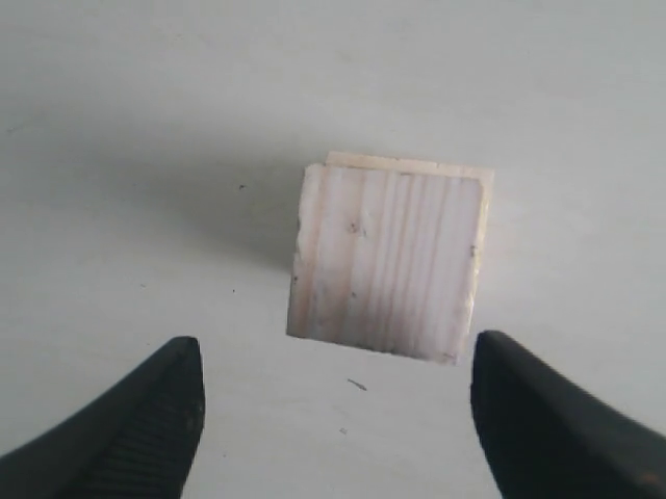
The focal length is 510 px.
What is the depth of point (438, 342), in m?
0.135
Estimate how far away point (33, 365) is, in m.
0.391
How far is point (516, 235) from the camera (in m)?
0.311
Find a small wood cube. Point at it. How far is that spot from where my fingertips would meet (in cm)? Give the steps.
Where the fingertips would meet: at (338, 374), depth ≈ 12.0 cm
Small wood cube: at (389, 243), depth ≈ 13.6 cm
Forward = object depth - fingertip depth = 13.6 - 12.0 = 1.6 cm
Right of the fingertips ≈ 1.4 cm
Down from the fingertips ≈ -3.0 cm
Straight-line distance = √(forward² + right² + down²) = √(1.6² + 1.4² + (-3.0)²) = 3.7 cm
